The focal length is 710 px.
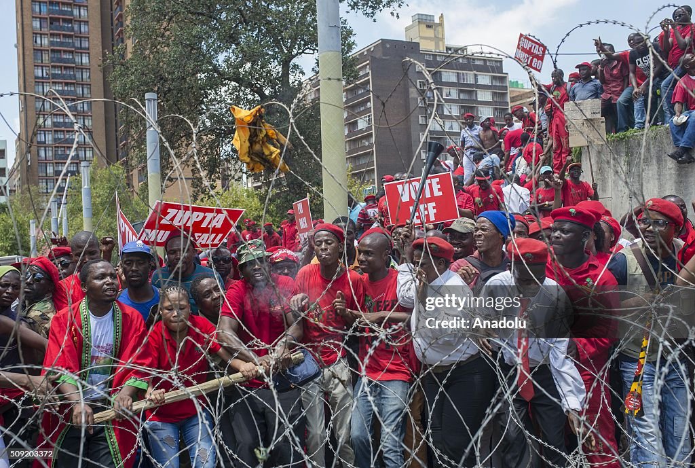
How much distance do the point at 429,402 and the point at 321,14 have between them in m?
3.20

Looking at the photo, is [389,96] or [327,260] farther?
[327,260]

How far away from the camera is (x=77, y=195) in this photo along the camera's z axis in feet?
138

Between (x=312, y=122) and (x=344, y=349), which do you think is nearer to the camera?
(x=344, y=349)

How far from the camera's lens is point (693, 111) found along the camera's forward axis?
8664 mm

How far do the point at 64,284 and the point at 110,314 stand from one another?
3.89ft

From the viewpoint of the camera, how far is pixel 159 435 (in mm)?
4109

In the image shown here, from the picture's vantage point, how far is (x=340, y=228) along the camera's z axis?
195 inches

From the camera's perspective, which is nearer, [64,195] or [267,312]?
[64,195]

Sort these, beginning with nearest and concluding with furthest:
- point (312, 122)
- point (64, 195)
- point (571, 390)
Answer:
point (64, 195) → point (571, 390) → point (312, 122)

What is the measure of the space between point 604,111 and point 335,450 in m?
8.03

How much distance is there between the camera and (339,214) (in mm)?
5547

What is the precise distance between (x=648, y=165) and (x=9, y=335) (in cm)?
902

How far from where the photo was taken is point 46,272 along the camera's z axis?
5.11m

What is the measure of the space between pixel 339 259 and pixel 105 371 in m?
1.71

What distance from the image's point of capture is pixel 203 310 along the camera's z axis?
482cm

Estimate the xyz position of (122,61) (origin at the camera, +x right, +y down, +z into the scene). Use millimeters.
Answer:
(-6419, -4918, 20219)

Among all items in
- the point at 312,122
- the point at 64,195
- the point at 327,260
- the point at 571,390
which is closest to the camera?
the point at 64,195

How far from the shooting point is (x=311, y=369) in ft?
14.3

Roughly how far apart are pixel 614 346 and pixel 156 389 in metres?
2.65

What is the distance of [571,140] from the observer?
36.4ft

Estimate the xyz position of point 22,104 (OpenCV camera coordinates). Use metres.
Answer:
(-2.51, -1.00, 5.49)

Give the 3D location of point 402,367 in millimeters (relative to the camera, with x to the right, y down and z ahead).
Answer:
(353, 859, 4578)
